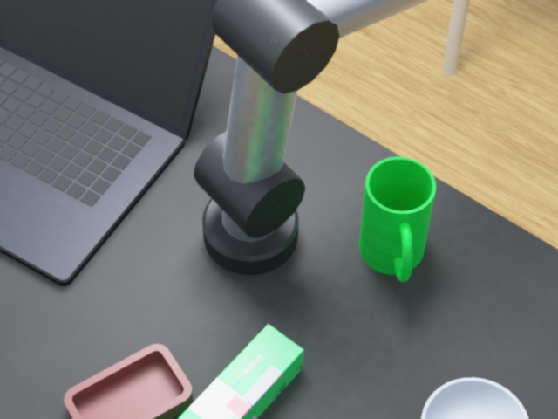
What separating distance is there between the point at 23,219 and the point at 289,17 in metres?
0.43

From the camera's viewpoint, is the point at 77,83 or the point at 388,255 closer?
the point at 388,255

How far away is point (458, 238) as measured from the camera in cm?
130.2

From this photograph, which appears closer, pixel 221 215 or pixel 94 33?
pixel 221 215

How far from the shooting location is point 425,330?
123.9 cm

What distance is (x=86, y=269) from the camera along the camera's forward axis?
1.28 metres

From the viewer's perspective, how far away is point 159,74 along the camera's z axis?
4.416 feet

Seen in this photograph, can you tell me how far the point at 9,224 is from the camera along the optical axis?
1296mm

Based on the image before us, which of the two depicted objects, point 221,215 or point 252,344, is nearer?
point 252,344

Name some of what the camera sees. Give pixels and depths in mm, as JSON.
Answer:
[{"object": "mug", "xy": [396, 227], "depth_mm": 1203}]

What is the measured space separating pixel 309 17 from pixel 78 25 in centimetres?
43.2

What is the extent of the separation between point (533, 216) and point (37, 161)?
1.08 metres

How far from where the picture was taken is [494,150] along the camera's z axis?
2.23 m

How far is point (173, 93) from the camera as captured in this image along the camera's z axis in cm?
134.6

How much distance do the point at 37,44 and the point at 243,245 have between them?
14.37 inches

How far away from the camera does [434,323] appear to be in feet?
4.08

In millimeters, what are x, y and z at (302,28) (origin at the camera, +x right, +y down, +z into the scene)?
(20, -150, 1019)

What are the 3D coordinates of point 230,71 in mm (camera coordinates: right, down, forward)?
(-57, -162, 1433)
